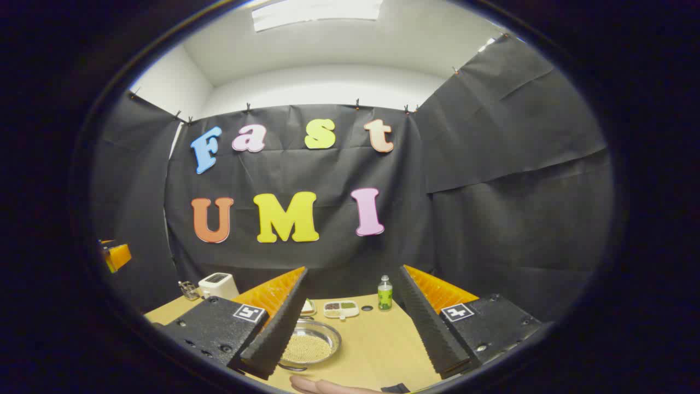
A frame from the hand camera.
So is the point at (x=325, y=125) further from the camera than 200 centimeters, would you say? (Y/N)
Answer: N
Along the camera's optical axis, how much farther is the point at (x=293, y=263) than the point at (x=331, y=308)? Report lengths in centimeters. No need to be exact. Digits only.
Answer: 23
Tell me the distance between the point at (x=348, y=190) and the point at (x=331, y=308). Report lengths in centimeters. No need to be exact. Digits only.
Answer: 74
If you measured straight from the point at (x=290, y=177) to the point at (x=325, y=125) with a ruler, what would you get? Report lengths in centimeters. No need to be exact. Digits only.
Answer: 49
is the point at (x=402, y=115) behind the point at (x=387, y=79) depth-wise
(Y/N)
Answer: N
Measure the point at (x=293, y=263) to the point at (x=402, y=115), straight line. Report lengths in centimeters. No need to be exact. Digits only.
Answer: 143
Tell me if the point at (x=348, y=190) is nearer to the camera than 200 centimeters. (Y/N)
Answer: Y
